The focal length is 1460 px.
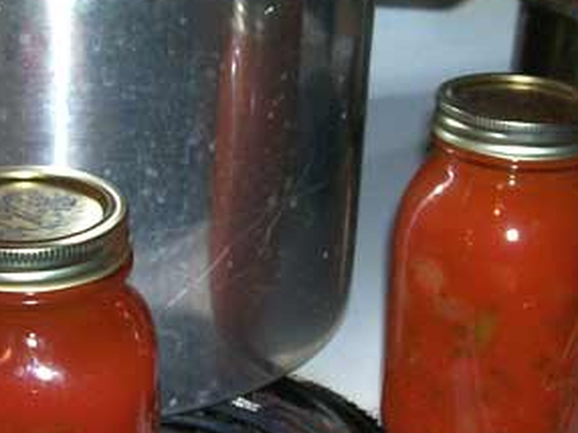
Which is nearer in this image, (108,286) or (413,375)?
(108,286)

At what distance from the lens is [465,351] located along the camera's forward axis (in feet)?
2.31

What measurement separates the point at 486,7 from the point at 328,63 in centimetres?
57

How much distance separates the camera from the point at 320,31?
72 cm

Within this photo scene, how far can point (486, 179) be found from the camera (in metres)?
0.68

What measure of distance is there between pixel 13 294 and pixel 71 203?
2.5 inches

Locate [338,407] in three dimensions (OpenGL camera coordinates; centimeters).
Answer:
(3, -10, -81)

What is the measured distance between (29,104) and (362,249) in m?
0.37

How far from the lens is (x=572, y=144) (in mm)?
665

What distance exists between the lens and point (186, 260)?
716 millimetres

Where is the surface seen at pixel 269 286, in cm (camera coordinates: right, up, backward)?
(-1, -4, -76)

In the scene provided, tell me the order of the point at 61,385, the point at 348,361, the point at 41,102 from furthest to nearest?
1. the point at 348,361
2. the point at 41,102
3. the point at 61,385

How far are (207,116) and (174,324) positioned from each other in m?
0.11

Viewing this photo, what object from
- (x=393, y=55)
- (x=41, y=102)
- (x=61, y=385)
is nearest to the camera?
(x=61, y=385)

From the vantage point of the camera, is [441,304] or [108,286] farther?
[441,304]

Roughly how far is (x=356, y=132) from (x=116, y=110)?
167mm

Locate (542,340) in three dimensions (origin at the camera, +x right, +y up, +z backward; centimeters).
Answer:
(12, -6, -70)

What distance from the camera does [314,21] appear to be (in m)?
0.72

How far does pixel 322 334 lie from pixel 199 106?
19 cm

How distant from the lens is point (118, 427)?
58cm

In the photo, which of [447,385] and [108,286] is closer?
[108,286]

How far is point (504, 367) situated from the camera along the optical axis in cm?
70

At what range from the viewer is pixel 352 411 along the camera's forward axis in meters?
0.80
